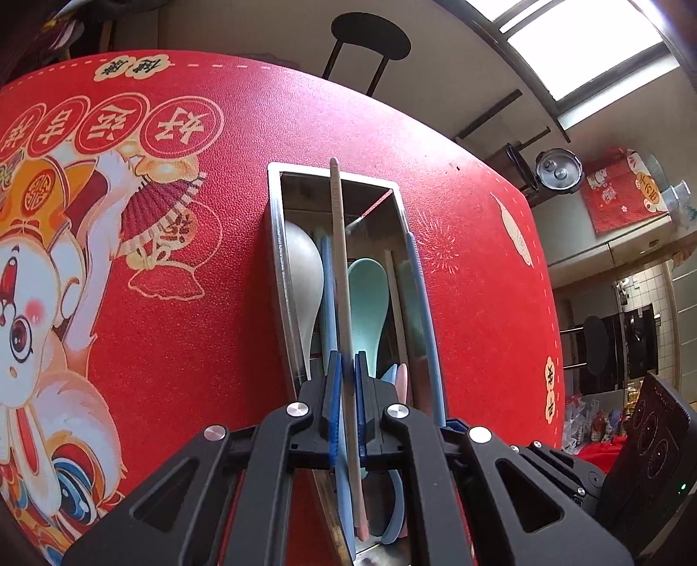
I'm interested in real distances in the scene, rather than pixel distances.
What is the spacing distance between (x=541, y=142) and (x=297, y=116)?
1529 mm

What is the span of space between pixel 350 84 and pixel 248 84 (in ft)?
2.93

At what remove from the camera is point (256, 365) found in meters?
0.15

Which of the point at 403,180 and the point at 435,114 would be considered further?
the point at 435,114

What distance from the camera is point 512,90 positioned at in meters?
0.77

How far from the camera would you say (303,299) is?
0.482ft

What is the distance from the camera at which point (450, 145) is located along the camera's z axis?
345 mm

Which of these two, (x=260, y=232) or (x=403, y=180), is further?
(x=403, y=180)

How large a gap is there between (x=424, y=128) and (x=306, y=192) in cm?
27.0

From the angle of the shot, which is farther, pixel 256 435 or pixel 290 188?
pixel 290 188

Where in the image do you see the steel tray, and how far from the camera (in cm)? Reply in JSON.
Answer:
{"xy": [273, 205], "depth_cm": 13.3}

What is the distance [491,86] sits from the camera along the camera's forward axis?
0.78 m

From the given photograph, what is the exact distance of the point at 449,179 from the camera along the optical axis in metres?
0.31

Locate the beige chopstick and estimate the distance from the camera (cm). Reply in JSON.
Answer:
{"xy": [340, 270], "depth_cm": 12.3}

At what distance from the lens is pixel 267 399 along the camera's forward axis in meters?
0.14

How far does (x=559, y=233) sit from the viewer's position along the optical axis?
4.082ft

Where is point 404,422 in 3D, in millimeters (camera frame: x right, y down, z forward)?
(17, 40, 73)

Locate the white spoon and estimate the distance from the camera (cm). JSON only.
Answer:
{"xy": [302, 278], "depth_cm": 14.6}

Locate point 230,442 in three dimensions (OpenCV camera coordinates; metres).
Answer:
(-0.034, 0.045, 0.065)

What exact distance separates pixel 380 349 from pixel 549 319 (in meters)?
0.39
